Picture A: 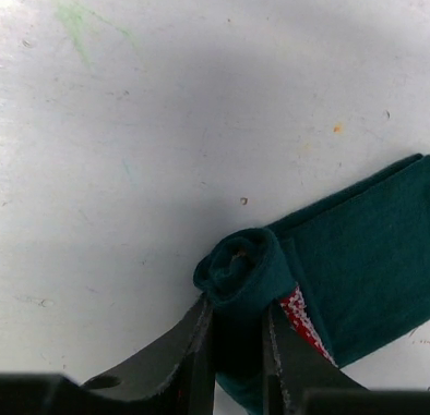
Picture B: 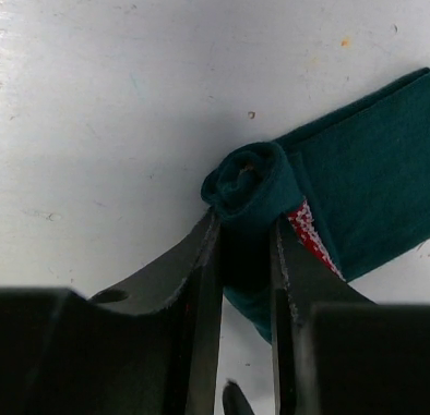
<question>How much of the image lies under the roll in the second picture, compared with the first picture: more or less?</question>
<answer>more</answer>
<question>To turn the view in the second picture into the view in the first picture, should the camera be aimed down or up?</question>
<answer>up</answer>
